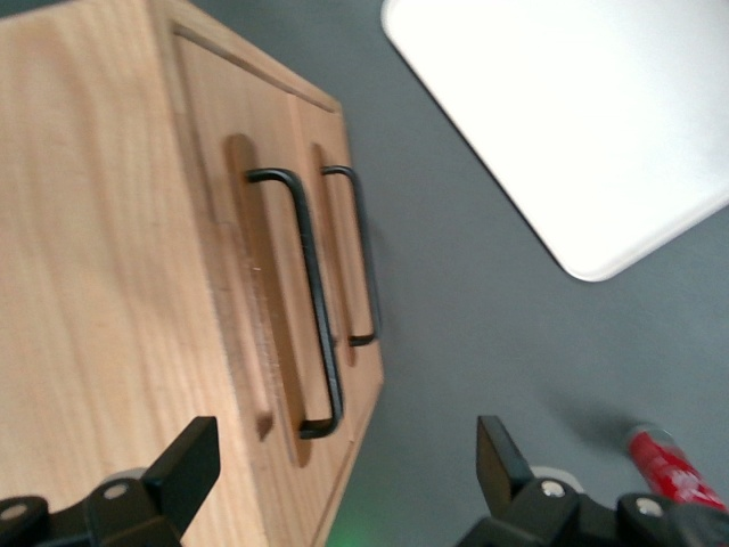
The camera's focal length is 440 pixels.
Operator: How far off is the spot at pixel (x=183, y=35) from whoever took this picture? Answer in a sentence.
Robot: Its depth is about 212 mm.
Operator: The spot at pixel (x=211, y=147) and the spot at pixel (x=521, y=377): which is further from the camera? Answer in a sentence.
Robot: The spot at pixel (x=521, y=377) is deeper.
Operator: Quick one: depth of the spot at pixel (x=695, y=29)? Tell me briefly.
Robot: Estimated at 421 mm.
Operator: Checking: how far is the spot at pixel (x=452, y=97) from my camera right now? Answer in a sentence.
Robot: It's about 475 mm away.
